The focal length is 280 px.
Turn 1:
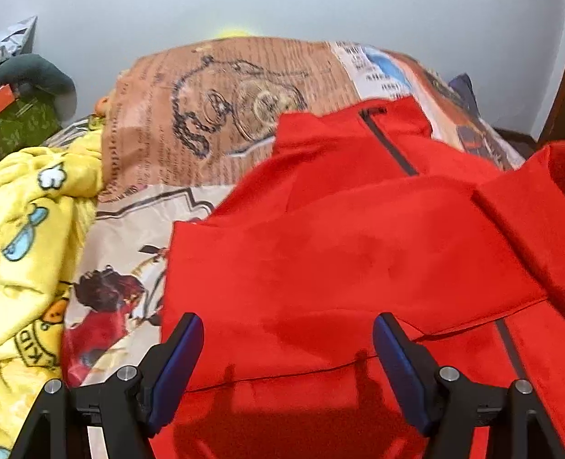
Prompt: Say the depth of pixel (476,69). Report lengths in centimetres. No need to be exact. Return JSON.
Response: {"result_cm": 111}

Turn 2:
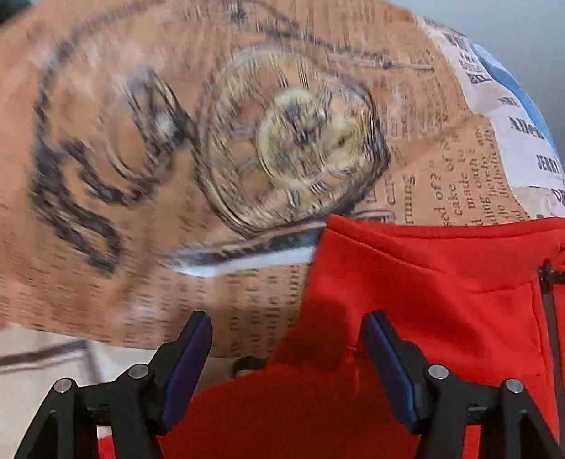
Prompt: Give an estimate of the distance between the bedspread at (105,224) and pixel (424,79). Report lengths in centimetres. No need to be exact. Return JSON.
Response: {"result_cm": 24}

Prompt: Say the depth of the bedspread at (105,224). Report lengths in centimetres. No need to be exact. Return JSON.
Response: {"result_cm": 11}

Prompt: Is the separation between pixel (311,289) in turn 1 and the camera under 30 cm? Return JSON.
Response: {"result": true}

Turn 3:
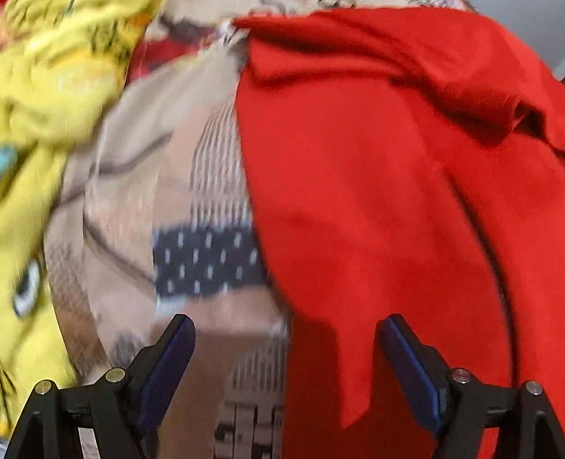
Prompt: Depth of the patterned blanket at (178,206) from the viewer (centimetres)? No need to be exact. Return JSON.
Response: {"result_cm": 15}

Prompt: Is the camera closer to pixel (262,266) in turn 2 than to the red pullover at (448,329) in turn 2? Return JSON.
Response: {"result": false}

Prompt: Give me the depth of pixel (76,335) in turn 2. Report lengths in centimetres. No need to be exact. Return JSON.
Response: {"result_cm": 12}

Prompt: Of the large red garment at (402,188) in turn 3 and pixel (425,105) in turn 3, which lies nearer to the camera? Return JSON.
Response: {"result": "large red garment at (402,188) in turn 3"}

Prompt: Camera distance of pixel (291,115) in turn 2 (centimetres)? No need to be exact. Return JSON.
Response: {"result_cm": 14}

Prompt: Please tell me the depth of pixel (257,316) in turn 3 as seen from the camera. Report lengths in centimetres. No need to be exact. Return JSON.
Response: {"result_cm": 14}

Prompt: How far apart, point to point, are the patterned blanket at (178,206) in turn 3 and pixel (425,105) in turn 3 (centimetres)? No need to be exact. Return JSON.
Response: {"result_cm": 17}

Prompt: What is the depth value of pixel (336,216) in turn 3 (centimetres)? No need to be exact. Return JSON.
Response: {"result_cm": 14}

